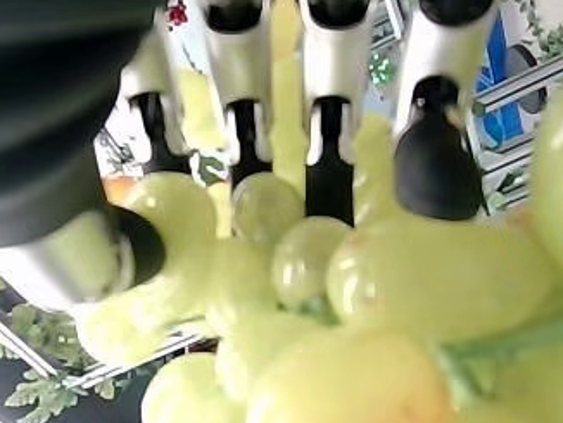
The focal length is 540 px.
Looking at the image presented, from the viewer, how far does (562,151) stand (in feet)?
0.26

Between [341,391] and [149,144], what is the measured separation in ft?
0.31

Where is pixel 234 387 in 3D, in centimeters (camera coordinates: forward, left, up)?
(12.9, 1.2, -4.3)

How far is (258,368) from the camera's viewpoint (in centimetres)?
12.3

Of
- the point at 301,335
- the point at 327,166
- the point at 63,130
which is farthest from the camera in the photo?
the point at 327,166

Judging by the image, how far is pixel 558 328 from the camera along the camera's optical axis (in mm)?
85

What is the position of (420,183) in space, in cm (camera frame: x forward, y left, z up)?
(12.0, -2.9, 0.6)

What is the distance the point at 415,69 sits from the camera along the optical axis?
0.426 ft

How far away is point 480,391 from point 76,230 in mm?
70

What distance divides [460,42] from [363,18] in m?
0.02

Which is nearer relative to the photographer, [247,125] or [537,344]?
[537,344]

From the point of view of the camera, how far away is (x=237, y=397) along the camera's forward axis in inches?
5.22

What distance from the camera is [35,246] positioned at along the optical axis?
82 millimetres

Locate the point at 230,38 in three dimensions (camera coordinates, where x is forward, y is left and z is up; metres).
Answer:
(0.139, 0.013, 0.042)

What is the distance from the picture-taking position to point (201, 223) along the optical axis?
125mm

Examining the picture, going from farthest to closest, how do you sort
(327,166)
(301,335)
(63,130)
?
1. (327,166)
2. (301,335)
3. (63,130)

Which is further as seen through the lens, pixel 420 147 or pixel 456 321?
pixel 420 147

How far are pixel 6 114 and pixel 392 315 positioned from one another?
0.06 m

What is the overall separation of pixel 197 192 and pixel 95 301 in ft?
0.13

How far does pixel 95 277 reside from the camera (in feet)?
0.30

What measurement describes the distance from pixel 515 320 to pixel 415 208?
41 mm

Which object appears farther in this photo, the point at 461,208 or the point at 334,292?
the point at 461,208

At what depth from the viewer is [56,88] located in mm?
67
